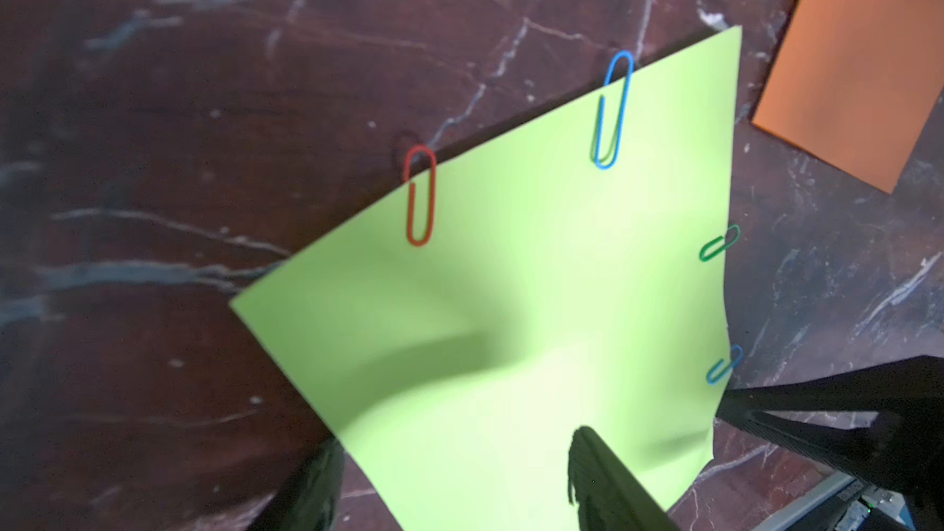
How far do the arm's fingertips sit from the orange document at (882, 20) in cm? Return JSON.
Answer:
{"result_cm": 21.6}
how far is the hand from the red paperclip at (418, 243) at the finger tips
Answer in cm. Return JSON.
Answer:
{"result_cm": 5.1}
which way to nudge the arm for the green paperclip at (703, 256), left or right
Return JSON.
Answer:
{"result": "right"}
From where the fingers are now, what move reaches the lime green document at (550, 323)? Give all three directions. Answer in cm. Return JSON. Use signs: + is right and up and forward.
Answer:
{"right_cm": 2.9, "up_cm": 1.4, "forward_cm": 2.8}
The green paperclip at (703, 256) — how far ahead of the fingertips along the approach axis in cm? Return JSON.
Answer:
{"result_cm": 5.8}
